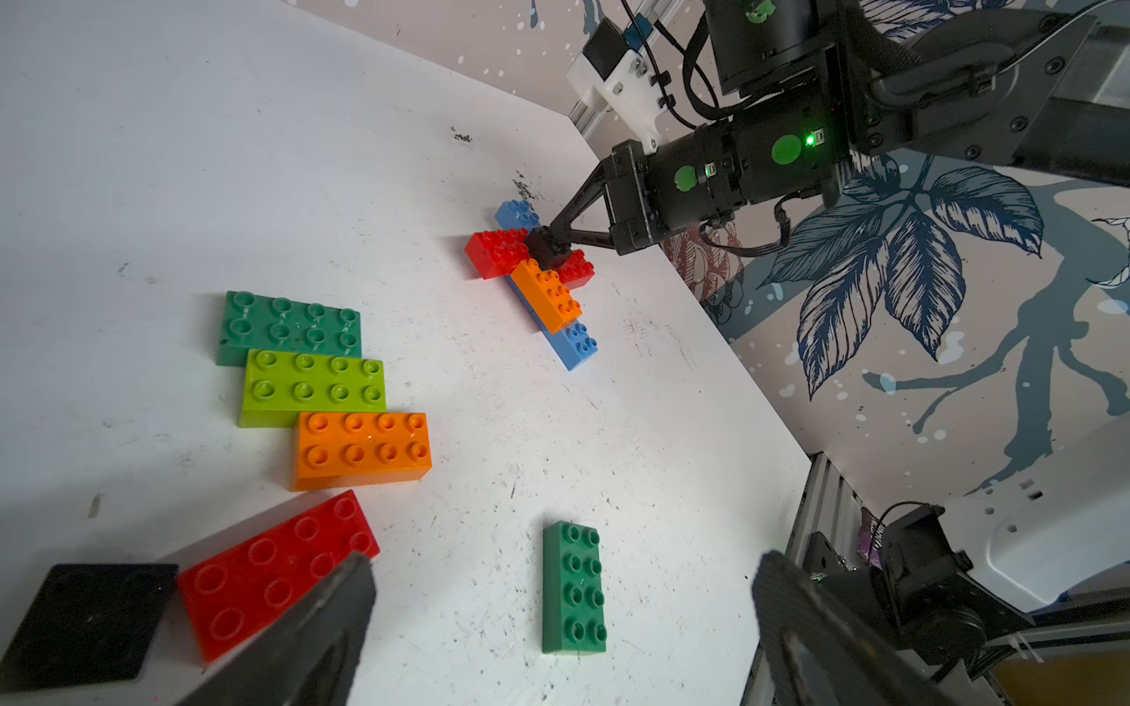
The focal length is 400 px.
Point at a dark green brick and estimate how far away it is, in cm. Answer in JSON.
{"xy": [574, 633], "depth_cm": 22.4}
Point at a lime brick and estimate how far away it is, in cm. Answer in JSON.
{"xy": [292, 383], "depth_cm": 20.0}
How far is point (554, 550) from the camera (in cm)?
24.8
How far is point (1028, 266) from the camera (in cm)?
46.9
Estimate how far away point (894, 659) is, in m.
0.064
